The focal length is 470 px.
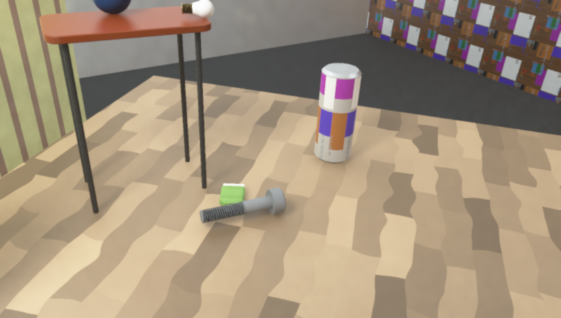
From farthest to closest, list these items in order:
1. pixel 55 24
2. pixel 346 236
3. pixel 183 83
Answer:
pixel 183 83, pixel 346 236, pixel 55 24

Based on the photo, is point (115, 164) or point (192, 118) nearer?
point (115, 164)

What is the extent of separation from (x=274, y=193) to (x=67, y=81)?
0.883ft

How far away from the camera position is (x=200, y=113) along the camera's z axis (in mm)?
555

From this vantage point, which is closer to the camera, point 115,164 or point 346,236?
point 346,236

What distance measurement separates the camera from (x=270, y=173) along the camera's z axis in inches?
25.45

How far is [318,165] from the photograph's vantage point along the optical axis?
0.671m

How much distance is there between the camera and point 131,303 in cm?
43.9

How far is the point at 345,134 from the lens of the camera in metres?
0.653

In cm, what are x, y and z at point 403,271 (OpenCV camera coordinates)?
(12.9, 11.7, 49.3)

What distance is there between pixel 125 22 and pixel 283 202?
262 millimetres

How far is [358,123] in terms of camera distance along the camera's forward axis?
0.797 m

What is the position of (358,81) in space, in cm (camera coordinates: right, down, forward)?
(10.4, -10.3, 62.3)

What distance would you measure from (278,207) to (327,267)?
0.097 m

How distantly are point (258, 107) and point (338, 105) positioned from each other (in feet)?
0.778

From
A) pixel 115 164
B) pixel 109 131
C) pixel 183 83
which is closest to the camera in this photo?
pixel 183 83

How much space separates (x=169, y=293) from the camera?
452 mm

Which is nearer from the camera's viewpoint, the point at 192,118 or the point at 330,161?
the point at 330,161

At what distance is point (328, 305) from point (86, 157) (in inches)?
11.85

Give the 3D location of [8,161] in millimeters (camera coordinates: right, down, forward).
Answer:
(-497, 4, 862)

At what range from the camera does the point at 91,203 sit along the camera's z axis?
21.52 inches

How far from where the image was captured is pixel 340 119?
63.9 cm

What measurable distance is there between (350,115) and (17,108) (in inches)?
24.31
